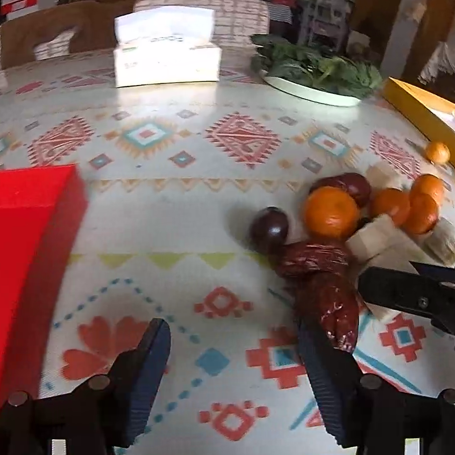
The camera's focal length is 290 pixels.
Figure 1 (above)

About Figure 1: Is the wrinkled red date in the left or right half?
right

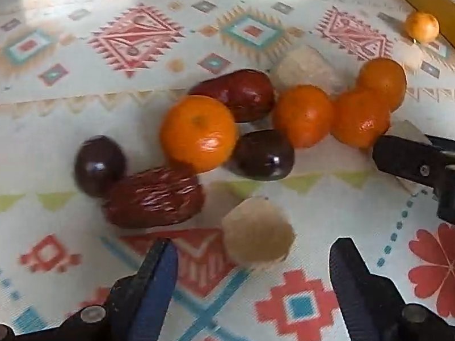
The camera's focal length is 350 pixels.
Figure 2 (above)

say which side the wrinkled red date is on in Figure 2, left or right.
left

